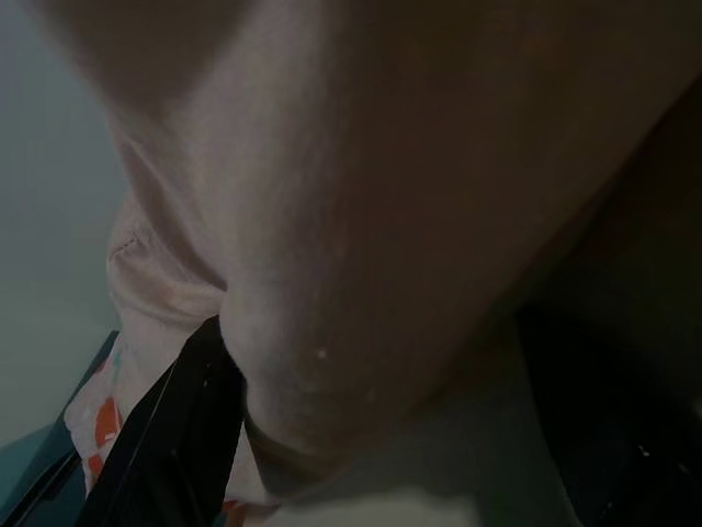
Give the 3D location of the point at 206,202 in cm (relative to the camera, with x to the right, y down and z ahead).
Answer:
(-2.0, -0.8, 6.3)

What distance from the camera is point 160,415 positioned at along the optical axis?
0.237 feet

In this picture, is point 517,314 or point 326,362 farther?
point 517,314

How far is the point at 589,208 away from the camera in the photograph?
77 mm

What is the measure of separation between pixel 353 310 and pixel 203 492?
0.142ft

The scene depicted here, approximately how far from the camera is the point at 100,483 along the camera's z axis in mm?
65

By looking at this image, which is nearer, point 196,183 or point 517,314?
point 196,183

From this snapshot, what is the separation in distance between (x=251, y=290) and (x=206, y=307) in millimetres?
56

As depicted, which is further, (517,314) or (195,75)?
(517,314)

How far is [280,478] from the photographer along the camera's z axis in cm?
9.1

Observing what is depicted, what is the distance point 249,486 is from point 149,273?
0.063 meters

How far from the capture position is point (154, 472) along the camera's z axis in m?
0.066

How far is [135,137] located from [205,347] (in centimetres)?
3.8

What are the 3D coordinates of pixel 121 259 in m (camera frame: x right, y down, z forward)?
(-0.068, 0.000, 0.131)

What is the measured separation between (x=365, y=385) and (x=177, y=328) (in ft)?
0.223

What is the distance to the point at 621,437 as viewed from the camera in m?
0.070

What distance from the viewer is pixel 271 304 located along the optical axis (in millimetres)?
60

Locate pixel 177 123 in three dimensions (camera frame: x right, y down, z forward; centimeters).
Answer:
(-2.4, -1.8, 6.1)

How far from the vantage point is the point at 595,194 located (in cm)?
7.4

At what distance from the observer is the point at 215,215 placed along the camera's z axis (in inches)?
2.41

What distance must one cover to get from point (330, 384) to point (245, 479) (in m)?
0.042
